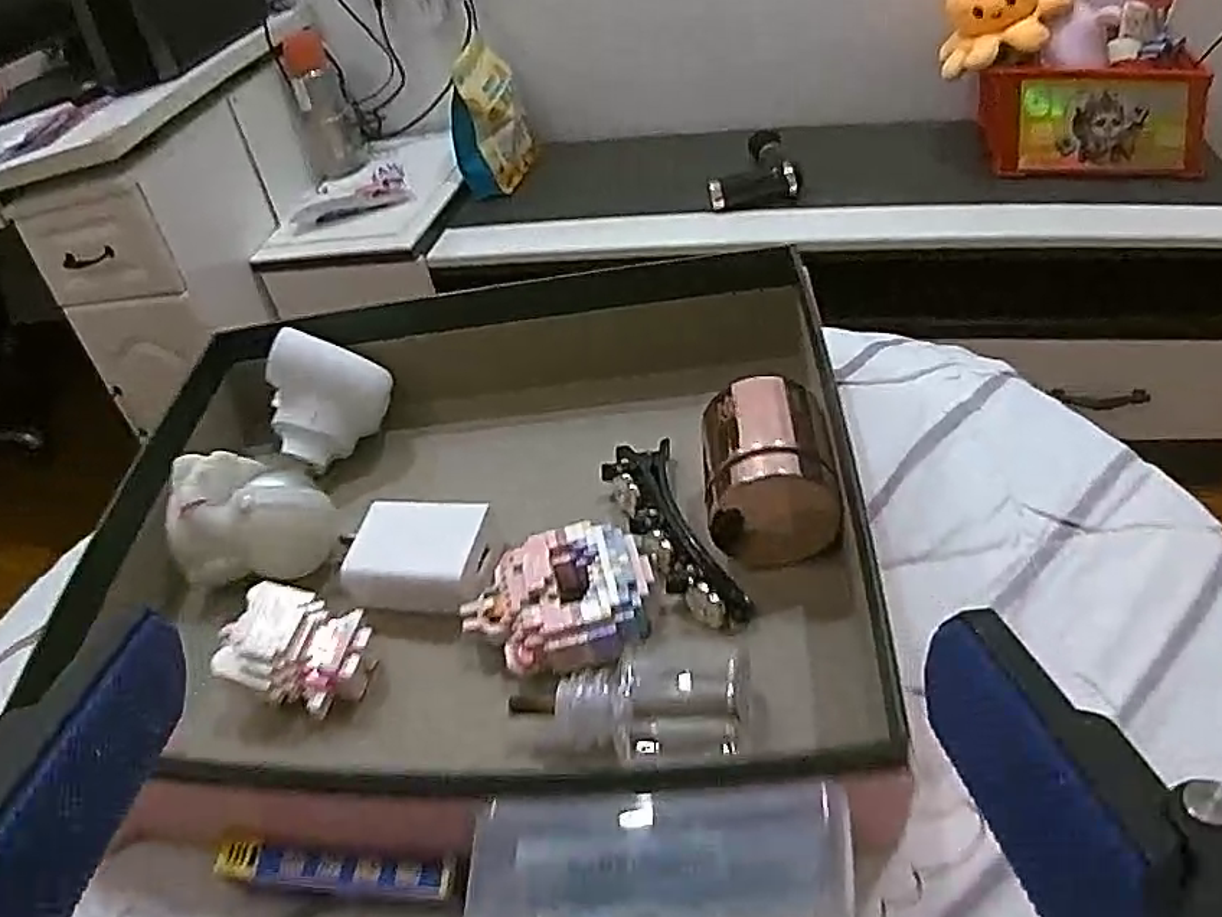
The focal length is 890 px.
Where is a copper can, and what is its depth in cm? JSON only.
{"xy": [770, 480], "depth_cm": 27.5}
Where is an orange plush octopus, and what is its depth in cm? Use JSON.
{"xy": [995, 5], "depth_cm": 98.6}
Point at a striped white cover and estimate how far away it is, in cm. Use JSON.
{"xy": [1186, 623], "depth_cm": 22.8}
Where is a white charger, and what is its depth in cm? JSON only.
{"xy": [418, 558], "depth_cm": 30.9}
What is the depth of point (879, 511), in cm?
30.7
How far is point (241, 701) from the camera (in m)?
0.30
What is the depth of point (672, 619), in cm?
28.5
